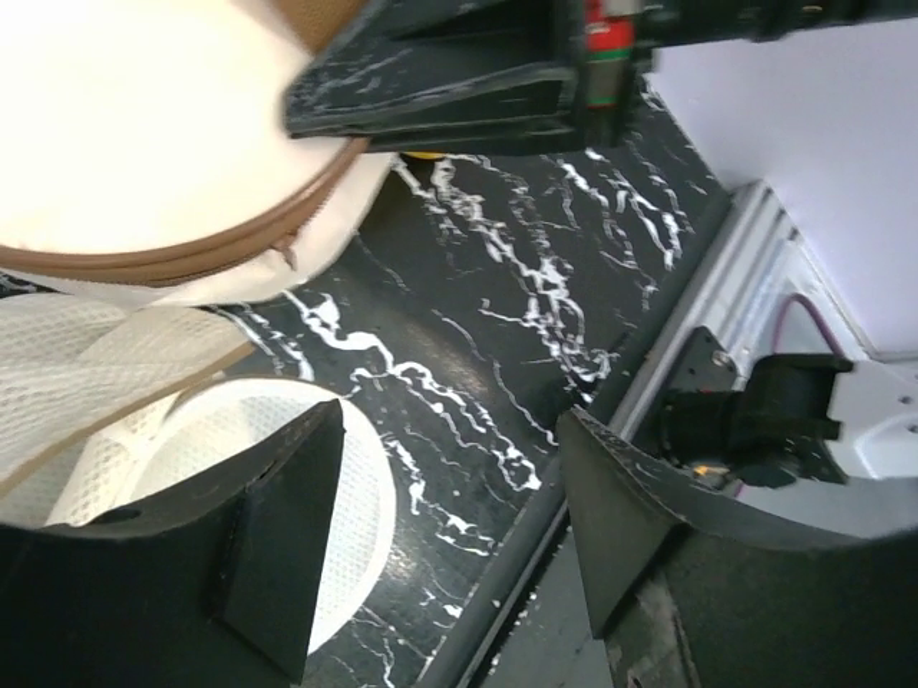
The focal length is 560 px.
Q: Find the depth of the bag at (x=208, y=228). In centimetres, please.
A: 15.2cm.
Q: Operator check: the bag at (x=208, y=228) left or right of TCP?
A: Left.
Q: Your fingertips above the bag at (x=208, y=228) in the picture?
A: No.
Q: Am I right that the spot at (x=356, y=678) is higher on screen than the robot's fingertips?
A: No.
